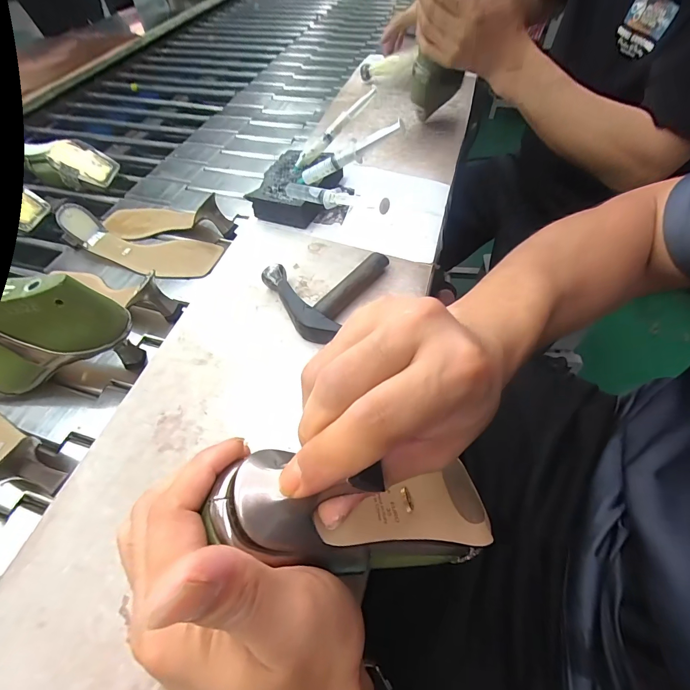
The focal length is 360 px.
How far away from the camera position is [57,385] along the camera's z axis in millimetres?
403

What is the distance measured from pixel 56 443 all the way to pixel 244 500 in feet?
1.098

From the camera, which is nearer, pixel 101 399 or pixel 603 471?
pixel 603 471

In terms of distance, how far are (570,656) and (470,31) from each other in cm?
63.7

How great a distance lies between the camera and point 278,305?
0.390m

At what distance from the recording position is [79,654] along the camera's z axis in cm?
22.6

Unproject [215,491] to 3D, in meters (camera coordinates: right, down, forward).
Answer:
(-0.059, 0.067, 0.162)

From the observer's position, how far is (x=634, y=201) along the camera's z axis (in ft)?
0.968

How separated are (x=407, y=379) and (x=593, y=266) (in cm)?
22.3

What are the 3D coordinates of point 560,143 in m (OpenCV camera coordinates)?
(0.293, -0.275, 0.485)

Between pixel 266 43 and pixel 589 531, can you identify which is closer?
pixel 589 531

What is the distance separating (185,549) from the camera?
0.458ft

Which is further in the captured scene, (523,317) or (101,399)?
(101,399)

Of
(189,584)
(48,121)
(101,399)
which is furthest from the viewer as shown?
(48,121)

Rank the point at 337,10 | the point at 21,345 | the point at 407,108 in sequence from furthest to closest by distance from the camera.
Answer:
the point at 337,10 > the point at 407,108 > the point at 21,345

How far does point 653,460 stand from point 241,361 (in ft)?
1.226

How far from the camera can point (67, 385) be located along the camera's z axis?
408mm

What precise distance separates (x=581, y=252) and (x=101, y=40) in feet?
4.767

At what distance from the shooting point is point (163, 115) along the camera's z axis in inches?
32.57

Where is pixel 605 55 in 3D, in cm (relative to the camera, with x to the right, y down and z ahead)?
(37.6, -41.9, 51.6)

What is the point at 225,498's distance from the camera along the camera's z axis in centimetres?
15.8

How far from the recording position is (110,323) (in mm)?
357

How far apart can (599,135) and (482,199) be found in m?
0.372
